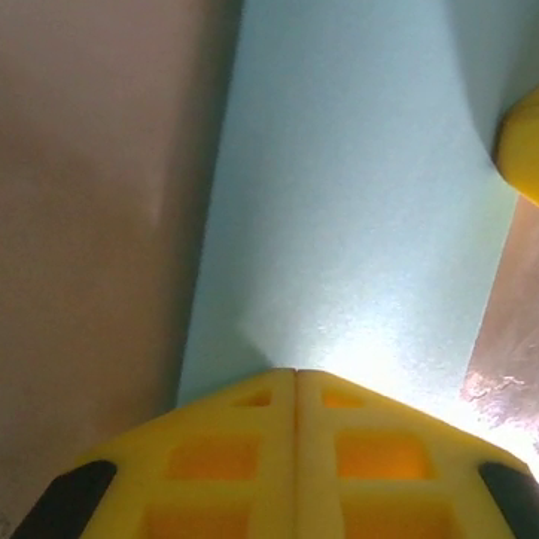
Query: Give the two-axis move, ignoring depth, that centers the gripper on the sheet at <375, 107>.
[A] 0.013 metres to the right, 0.040 metres down
[B] 0.013 metres to the right, 0.040 metres up
Result: B
Query: Please estimate how far the sheet at <375, 107> lies ahead of the gripper tips along its pointing axis.
[A] 0.026 metres
[B] 0.055 metres
Result: A
